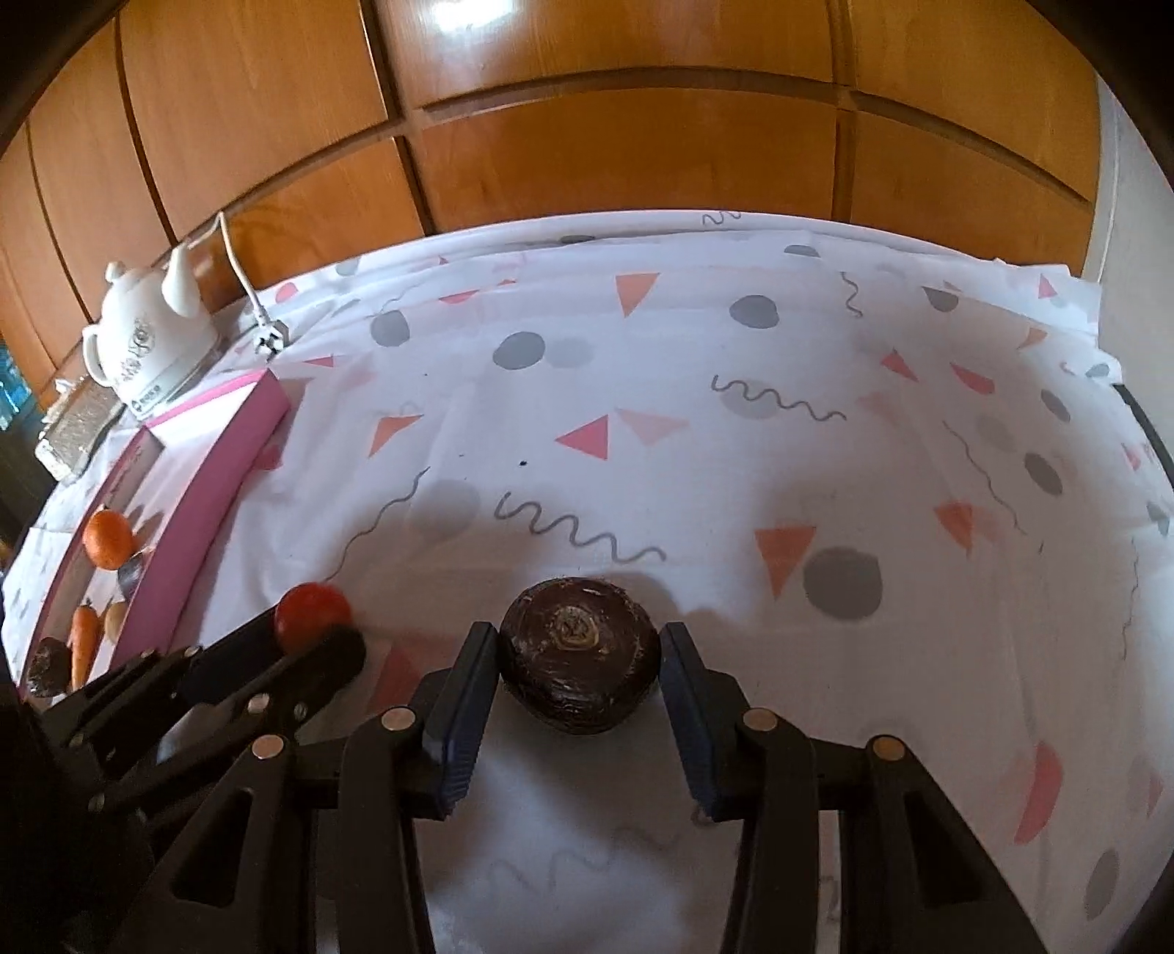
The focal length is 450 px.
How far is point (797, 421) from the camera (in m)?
0.183
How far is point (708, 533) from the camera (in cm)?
15.3
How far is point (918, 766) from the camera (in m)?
0.054
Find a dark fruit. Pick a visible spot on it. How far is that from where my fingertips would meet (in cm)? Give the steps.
Where the fingertips would meet: pixel (580, 636), depth: about 12.9 cm
Dark fruit: pixel (577, 650), depth: about 10.6 cm
Forward = object depth - fingertip depth = 10.6 - 12.9 = -2.3 cm
Right of the fingertips: about -0.1 cm
Down from the fingertips: about -0.3 cm
Total distance = sqrt(forward^2 + right^2 + down^2) = sqrt((-2.3)^2 + (-0.1)^2 + (-0.3)^2) = 2.3 cm
